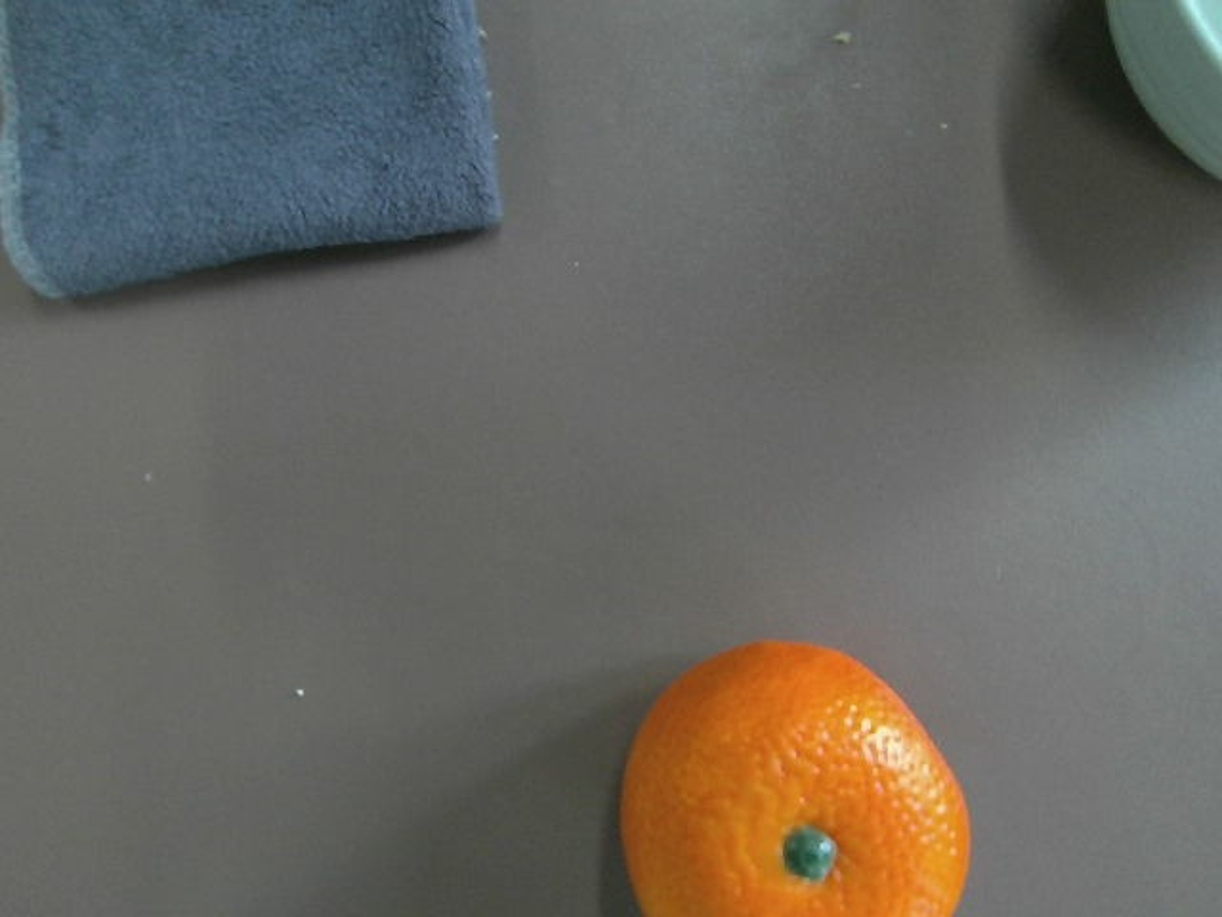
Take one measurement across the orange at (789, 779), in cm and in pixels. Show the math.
Physical size ≈ 6.7 cm
Opposite edges: (625, 779), (955, 779)
Size in the image = 955 − 625 = 330 px
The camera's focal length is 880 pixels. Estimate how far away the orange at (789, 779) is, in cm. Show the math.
Depth = focal length × physical size / size in the image = 880 × 6.7 / 330 = 17.9 cm
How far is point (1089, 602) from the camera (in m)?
0.22
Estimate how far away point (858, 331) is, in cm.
22.9
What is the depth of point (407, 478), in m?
0.23
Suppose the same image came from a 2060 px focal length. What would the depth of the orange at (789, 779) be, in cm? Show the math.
Depth = focal length × physical size / size in the image = 2060 × 6.7 / 330 = 41.8 cm
